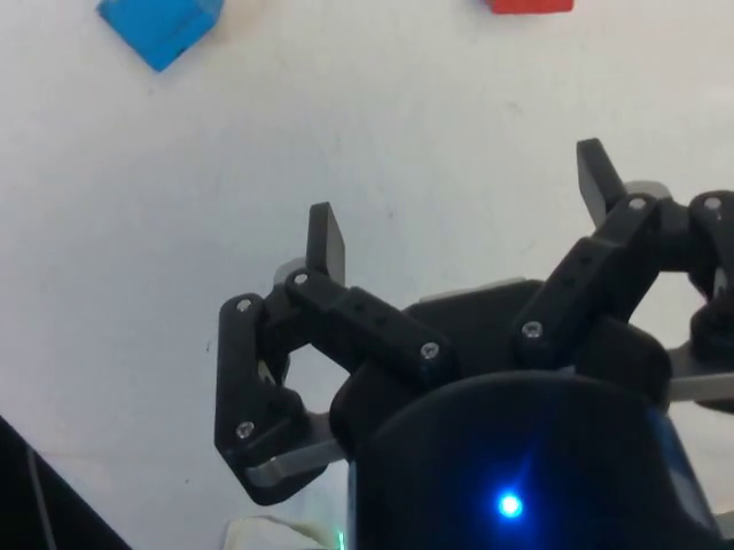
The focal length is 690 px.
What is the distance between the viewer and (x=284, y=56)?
1.566 ft

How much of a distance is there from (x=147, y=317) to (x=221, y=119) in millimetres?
209

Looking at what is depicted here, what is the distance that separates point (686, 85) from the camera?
51.0cm

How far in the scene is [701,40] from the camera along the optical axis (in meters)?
0.489

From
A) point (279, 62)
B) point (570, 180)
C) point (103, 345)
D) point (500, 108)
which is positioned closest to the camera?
point (279, 62)

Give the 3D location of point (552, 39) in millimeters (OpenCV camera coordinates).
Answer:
(125, -170, 482)

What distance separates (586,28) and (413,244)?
210 millimetres

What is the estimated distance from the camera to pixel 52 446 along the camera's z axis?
0.722 metres

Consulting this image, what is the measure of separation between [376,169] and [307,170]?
5.3 cm

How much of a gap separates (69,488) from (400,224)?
494mm

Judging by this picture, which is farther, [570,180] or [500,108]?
[570,180]

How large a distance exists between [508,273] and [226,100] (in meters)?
0.281

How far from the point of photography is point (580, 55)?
49.0cm

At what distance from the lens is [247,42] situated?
47.0cm

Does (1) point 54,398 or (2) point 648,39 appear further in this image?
(1) point 54,398

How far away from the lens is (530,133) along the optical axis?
527 millimetres

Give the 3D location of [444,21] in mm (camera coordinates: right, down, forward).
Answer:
(50, -178, 469)

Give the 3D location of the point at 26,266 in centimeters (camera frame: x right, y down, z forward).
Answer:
(-28.0, -1.7, 57.7)

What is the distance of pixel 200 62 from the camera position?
47.7cm

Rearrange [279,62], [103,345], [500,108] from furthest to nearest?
[103,345], [500,108], [279,62]

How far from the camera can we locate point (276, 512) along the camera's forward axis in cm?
84.0

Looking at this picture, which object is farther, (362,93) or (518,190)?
(518,190)

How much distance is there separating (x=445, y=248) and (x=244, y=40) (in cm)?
23.3
